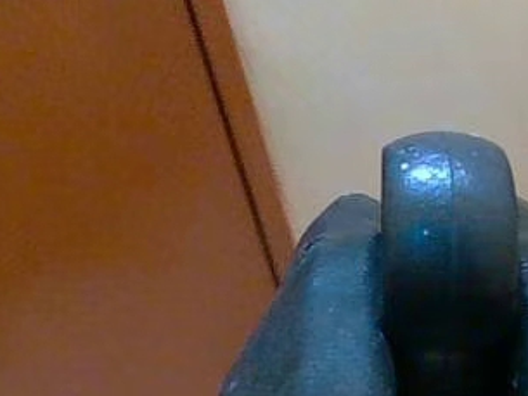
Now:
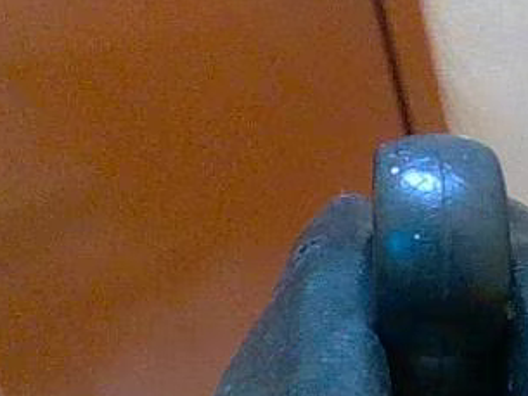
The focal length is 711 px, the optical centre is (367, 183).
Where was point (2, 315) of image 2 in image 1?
out of view
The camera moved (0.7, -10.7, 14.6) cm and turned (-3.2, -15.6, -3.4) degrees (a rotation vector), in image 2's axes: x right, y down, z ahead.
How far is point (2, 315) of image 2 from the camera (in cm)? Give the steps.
Same point in image 1: out of view, so can't triangulate
Depth ≈ 94.7 cm
